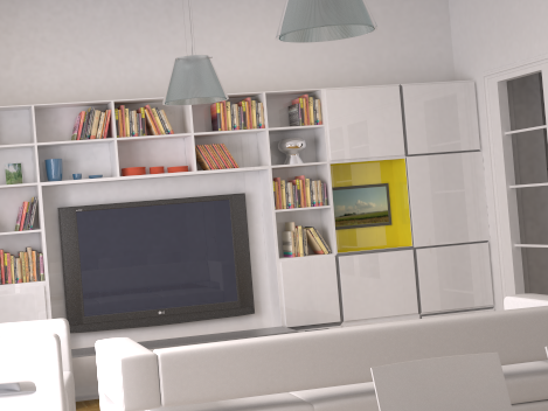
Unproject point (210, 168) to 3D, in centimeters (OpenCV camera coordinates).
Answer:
(-55, -32, 894)

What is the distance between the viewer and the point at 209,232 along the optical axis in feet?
29.7

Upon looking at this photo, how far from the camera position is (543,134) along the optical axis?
10106mm

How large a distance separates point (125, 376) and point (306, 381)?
887 millimetres

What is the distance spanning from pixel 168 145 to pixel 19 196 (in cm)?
138

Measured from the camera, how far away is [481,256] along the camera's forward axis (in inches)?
379

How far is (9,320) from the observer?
8315mm

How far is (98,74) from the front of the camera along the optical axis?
8969 millimetres

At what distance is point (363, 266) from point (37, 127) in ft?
10.2

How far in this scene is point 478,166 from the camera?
9.63m

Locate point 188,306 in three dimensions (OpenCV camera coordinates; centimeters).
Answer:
(-74, 88, 900)

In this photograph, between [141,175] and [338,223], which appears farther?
[338,223]

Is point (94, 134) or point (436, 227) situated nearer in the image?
point (94, 134)

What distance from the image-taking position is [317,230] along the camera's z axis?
9.23 metres

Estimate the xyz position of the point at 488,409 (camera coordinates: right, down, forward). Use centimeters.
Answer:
(73, 70, 362)

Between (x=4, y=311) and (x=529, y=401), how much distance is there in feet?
14.9

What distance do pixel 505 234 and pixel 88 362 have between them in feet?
12.6

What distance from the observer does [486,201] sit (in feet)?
31.6

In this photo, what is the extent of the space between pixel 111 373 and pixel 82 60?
452 centimetres

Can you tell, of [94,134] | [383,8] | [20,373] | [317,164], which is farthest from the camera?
[383,8]

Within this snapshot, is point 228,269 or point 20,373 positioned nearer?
point 20,373

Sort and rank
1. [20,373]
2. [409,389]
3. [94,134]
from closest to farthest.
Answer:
[409,389]
[20,373]
[94,134]

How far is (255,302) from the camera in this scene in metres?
9.26
